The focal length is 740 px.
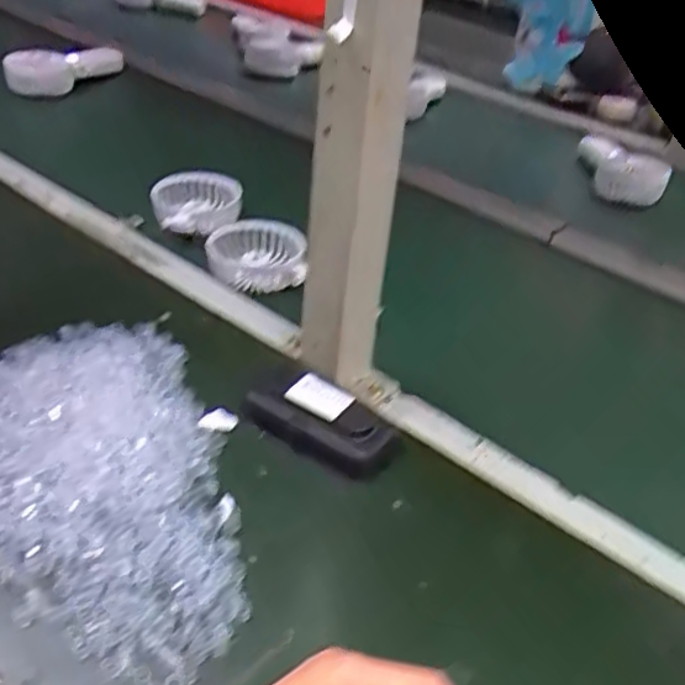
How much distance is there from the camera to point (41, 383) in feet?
1.623

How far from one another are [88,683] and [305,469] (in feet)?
0.576

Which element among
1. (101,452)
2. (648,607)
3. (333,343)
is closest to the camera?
(648,607)

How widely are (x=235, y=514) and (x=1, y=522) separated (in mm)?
130

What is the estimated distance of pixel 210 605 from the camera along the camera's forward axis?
1.274 ft

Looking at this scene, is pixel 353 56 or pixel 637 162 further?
pixel 637 162

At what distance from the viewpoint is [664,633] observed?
396mm

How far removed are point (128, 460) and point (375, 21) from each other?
29.3 cm

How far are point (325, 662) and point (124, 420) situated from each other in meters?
0.236

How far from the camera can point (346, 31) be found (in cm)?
43.1

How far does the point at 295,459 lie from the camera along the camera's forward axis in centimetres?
47.8

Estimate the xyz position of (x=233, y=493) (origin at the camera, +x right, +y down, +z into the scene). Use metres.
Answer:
(-0.067, 0.093, 0.456)

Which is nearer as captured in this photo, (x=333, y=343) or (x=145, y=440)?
(x=145, y=440)

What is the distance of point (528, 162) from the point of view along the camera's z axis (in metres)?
1.097

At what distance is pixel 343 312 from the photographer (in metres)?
0.521

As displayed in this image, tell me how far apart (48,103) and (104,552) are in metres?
0.837

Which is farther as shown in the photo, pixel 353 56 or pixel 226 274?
pixel 226 274

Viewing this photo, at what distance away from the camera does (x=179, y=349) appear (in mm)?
555

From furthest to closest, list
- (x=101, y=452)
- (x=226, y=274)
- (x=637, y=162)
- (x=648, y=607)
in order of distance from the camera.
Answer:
1. (x=637, y=162)
2. (x=226, y=274)
3. (x=101, y=452)
4. (x=648, y=607)

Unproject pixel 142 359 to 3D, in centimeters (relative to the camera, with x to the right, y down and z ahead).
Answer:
(-14.4, 1.3, 53.7)

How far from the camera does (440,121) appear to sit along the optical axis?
44.51 inches

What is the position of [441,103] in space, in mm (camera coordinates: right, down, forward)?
(154, -373, 1171)

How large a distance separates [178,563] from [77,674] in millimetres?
73
